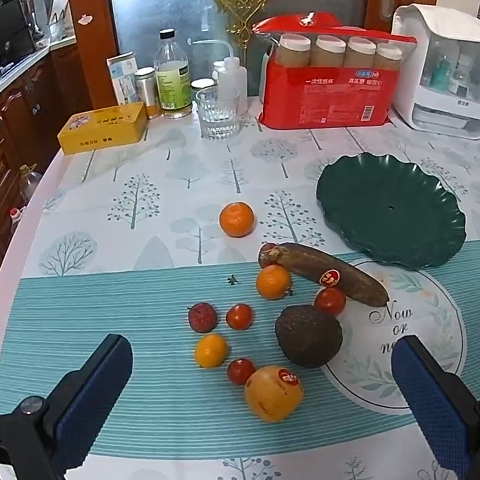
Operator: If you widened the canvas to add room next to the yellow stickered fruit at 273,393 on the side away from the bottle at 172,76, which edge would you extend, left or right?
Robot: right
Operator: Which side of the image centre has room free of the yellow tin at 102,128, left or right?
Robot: right
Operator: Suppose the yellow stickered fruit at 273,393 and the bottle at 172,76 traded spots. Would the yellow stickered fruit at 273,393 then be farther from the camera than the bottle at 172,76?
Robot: yes
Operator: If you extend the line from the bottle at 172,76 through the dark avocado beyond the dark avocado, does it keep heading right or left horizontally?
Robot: right
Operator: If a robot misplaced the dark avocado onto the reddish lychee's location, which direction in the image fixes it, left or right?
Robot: right
